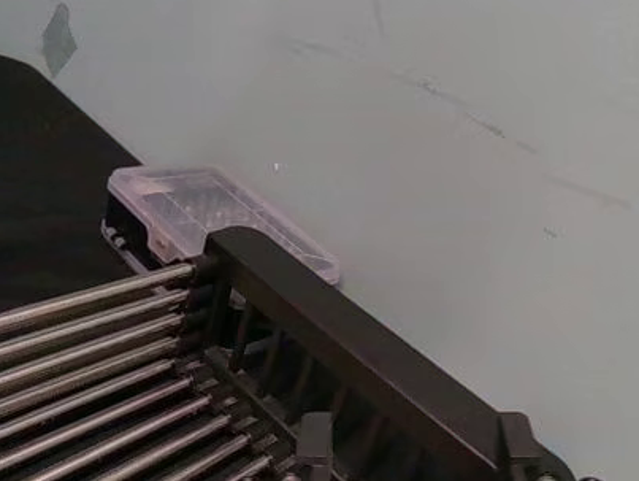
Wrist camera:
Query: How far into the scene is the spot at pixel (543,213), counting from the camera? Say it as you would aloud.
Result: Thirty-two centimetres.
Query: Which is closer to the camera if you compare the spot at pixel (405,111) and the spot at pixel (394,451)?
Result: The spot at pixel (394,451).
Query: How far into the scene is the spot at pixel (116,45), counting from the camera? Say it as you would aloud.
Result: Sixty-one centimetres.
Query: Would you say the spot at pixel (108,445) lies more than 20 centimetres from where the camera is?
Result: Yes.
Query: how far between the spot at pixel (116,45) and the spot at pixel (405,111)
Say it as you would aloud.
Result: Thirty-five centimetres.
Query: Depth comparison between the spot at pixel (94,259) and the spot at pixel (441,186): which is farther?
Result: The spot at pixel (94,259).
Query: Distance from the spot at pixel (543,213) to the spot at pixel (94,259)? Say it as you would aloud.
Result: Thirty centimetres.
